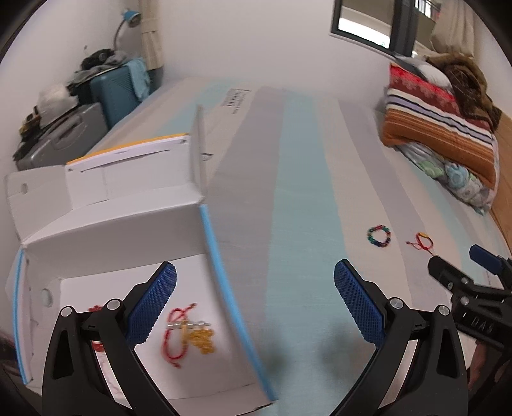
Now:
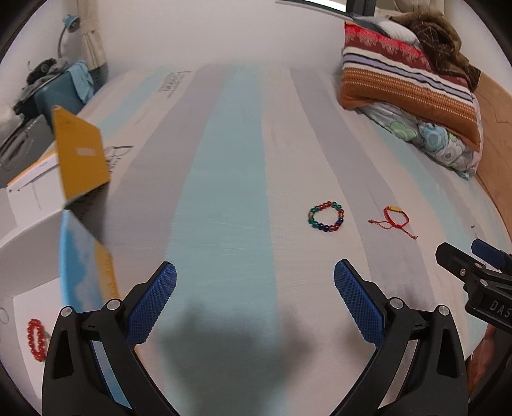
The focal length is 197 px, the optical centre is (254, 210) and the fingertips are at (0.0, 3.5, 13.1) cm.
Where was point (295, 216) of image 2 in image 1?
[358, 233]
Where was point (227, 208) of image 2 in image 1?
[311, 222]
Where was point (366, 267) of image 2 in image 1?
[404, 276]
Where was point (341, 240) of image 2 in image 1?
[389, 254]
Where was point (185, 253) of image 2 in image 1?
[283, 254]
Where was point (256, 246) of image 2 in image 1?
[335, 252]
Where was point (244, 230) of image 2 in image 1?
[326, 240]
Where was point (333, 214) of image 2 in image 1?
[383, 234]
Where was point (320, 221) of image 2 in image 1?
[376, 238]
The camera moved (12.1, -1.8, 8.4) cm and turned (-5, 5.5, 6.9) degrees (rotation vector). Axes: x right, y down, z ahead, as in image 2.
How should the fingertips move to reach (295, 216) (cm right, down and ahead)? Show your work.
In image 1: (358, 233)
Lens distortion: too large to triangulate
Depth by eye ≈ 30.5 cm
Right of the camera = (x − centre x) × depth ÷ focal length = (295 − 254) × 30.5 ÷ 197 = 6.3 cm
Down from the camera = (y − centre y) × depth ÷ focal length = (216 − 210) × 30.5 ÷ 197 = 0.9 cm
Offset = (right, down, depth) − fingertips = (6.3, 0.9, 30.5) − (0.0, 3.5, 13.1) = (6.3, -2.6, 17.4) cm
Between the fingers? no
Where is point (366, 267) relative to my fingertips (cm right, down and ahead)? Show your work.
In image 1: (404, 276)
Lens distortion: too large to triangulate
Depth by eye ≈ 25.5 cm
Right of the camera ≈ 17.0 cm
Down from the camera ≈ 8.5 cm
Offset = (right, down, depth) − fingertips = (17.0, 8.5, 25.5) − (0.0, 3.5, 13.1) = (17.0, 5.0, 12.4) cm
Between the fingers? no
